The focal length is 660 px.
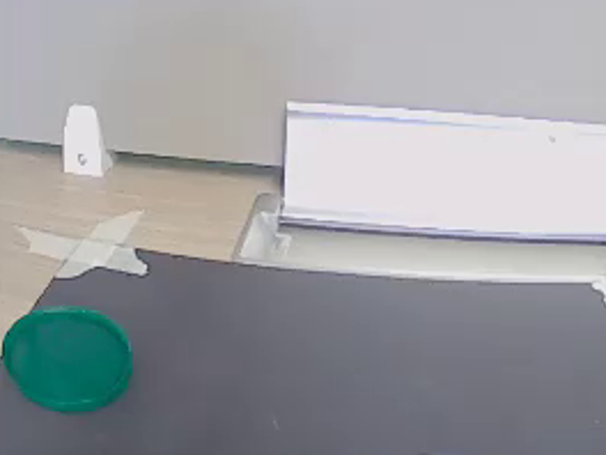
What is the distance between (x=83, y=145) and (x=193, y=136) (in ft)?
0.357

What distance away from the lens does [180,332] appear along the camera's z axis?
1.133 feet

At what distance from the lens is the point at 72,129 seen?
51.8cm

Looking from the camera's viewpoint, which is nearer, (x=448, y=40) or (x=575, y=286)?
(x=575, y=286)

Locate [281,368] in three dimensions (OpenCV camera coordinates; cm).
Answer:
(-1.4, 7.3, 32.4)

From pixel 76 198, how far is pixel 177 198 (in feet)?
0.297

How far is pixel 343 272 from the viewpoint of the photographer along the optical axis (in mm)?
410

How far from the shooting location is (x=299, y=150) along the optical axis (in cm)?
48.7

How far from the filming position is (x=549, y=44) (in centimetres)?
43.0

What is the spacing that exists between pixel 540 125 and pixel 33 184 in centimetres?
42.5

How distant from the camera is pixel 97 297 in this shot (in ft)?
1.204

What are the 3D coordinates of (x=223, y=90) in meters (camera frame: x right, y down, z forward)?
(-0.062, -0.102, 0.486)

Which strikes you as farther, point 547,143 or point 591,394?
point 547,143

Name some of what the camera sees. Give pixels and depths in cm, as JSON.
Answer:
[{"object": "green lid", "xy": [65, 355], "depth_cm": 31.0}]

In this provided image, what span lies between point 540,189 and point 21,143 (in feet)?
1.612

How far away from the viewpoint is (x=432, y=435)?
0.279 meters

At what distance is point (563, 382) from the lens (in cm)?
30.7

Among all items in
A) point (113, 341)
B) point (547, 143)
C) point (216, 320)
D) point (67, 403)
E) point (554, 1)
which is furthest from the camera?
point (547, 143)
